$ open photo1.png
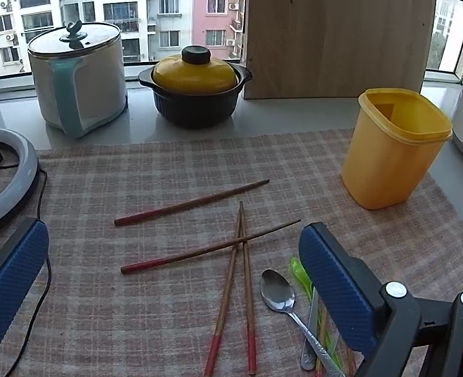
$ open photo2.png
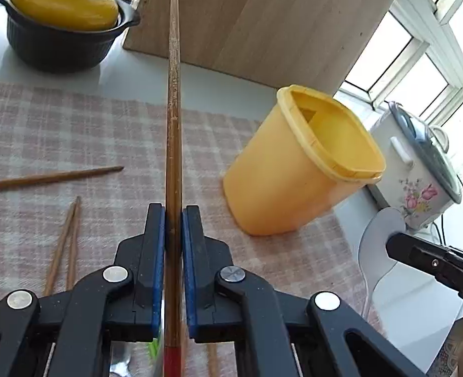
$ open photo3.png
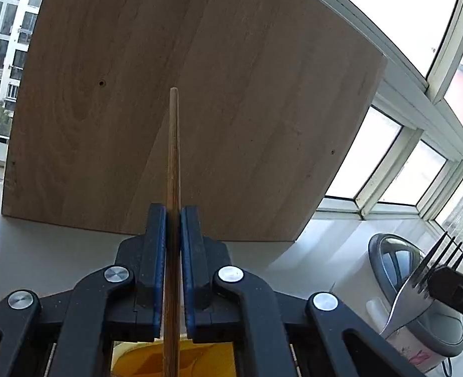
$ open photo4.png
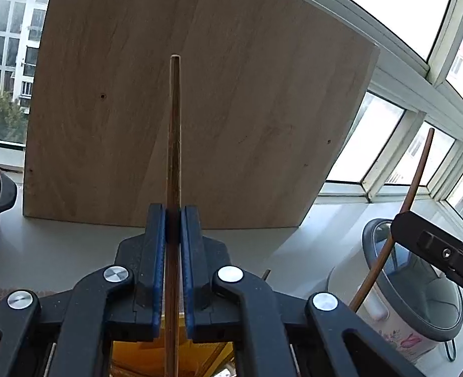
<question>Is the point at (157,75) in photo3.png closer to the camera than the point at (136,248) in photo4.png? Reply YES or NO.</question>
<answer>NO</answer>
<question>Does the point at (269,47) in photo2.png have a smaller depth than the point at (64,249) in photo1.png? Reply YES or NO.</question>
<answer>NO</answer>
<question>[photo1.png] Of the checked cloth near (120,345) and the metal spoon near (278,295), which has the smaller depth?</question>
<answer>the checked cloth</answer>
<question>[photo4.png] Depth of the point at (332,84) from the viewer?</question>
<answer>about 47.1 centimeters</answer>
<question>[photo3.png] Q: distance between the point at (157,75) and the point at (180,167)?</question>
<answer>about 13.0 centimeters</answer>
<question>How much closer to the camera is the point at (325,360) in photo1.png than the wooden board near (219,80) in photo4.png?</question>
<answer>12.4 centimeters</answer>
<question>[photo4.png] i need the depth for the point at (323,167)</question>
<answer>about 59.4 centimeters</answer>
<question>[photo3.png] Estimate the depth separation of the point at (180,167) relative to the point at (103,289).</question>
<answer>about 32.5 centimeters</answer>
